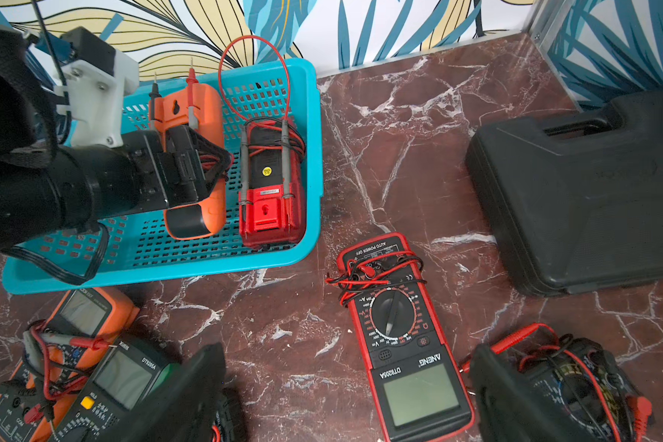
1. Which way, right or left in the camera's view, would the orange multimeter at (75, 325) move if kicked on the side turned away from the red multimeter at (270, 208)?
Right.
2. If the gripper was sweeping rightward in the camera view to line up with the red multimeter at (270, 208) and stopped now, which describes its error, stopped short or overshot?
Overshot.
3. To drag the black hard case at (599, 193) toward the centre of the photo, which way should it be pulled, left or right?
Left.
